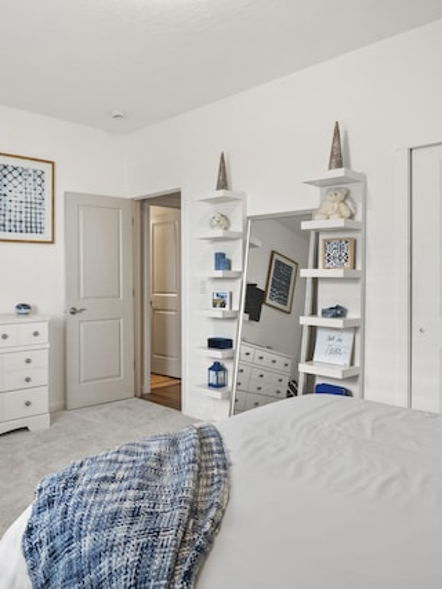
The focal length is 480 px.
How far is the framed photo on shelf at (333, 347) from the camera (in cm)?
318.6
